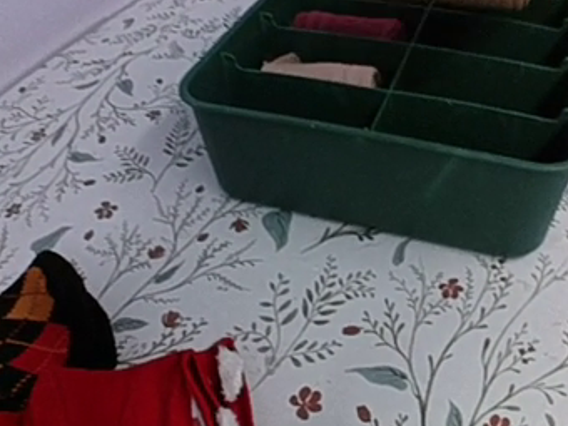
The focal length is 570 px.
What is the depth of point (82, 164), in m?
0.404
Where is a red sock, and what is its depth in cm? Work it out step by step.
Pixel: (321, 22)
Edge pixels: (294, 19), (404, 30)
Apparent size = sqrt((404 - 294)^2 + (30 - 19)^2) = 111 px
Real size: about 8.4 cm
Distance from the camera = focal length * real size / apparent size = 570 * 8.4 / 111 = 43.1 cm
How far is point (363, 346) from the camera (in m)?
0.294
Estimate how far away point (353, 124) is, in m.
0.347
